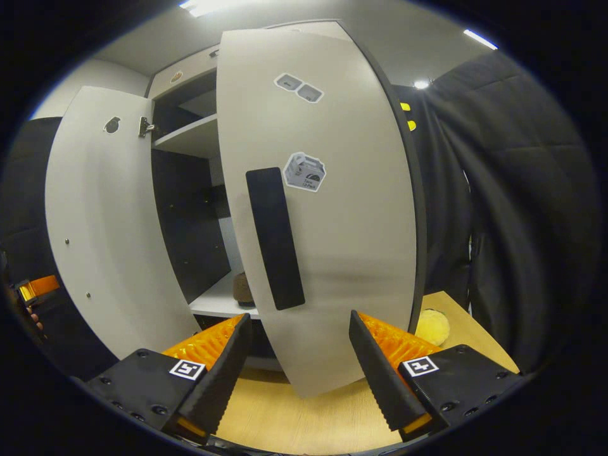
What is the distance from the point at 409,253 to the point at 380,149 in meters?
0.172

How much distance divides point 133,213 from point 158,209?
8.1 cm

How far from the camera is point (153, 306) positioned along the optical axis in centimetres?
28.8

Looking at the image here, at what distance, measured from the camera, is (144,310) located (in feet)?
0.850

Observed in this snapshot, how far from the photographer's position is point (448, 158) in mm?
872

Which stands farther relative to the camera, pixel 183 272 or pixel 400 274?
pixel 183 272

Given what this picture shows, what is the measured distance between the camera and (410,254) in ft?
0.885

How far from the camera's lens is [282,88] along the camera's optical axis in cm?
19.8

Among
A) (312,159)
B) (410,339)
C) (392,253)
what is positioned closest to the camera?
(410,339)

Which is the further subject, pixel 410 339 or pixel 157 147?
pixel 157 147

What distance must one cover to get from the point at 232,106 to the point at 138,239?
12.43 inches

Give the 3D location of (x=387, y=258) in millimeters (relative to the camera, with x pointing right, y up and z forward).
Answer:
(116, -48, 261)

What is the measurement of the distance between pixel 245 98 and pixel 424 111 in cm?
132.5

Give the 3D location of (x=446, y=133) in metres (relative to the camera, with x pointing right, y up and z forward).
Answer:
(0.840, 0.634, 0.840)

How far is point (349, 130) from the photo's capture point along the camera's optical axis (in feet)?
0.732

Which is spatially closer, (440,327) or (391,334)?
(391,334)

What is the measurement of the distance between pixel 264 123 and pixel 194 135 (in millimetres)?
290

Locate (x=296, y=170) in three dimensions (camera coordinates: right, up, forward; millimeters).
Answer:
(-9, 73, 218)

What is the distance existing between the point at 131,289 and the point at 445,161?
4.609 feet

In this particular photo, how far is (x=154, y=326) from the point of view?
0.881 ft

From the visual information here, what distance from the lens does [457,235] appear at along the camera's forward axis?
85.5cm

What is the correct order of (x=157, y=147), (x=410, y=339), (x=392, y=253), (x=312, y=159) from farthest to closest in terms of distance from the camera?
(x=157, y=147), (x=392, y=253), (x=312, y=159), (x=410, y=339)

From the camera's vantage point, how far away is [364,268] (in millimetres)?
255
